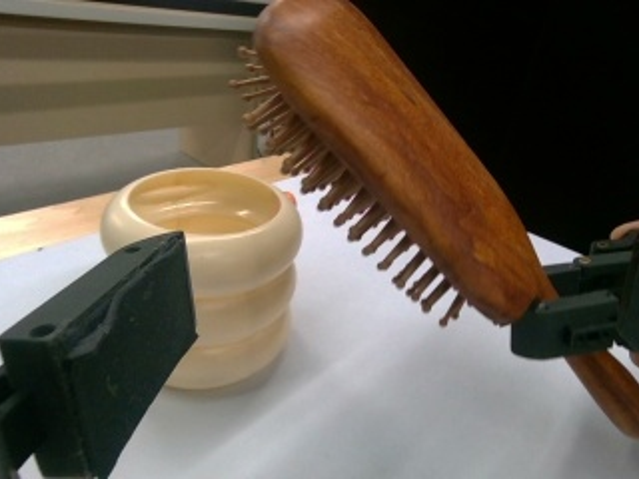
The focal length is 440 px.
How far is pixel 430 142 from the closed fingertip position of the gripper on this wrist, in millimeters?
46

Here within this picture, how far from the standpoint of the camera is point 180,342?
0.087 m

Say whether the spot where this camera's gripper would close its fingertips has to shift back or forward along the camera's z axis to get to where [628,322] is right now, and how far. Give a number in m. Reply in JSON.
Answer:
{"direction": "back", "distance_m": 0.023}

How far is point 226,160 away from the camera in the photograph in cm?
190.2

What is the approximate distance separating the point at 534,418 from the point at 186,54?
1.621 metres

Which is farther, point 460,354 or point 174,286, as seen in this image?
point 460,354

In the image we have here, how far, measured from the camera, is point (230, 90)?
68.43 inches

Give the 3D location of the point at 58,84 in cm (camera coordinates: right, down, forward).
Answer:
(-76.4, -45.7, 134.5)

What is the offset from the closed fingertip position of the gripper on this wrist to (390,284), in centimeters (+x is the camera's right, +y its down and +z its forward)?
(4.0, 3.6, 25.3)

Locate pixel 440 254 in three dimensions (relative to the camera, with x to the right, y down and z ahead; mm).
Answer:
(39, 5, 138)

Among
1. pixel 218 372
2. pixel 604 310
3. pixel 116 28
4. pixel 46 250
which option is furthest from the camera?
pixel 116 28

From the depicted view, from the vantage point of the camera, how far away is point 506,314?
146mm

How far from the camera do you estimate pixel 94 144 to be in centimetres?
154.8

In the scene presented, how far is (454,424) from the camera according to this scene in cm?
25.1

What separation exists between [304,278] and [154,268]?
0.280 metres

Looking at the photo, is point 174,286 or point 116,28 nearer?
point 174,286

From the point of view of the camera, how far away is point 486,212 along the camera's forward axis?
143 millimetres

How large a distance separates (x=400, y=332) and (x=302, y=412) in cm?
10.0

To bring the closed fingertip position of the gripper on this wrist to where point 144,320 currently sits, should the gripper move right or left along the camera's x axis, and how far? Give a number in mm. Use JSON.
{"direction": "left", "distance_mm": 49}

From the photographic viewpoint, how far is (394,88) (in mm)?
136

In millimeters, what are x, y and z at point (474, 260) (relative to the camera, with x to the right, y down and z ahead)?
(51, 7, 139)

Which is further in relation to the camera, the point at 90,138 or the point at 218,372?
the point at 90,138

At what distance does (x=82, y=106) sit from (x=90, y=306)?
1.574m

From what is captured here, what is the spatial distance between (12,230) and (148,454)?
279 millimetres

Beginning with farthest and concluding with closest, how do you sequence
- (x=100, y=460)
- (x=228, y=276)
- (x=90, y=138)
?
(x=90, y=138) → (x=228, y=276) → (x=100, y=460)

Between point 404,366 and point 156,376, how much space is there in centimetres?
23.2

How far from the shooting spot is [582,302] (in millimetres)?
160
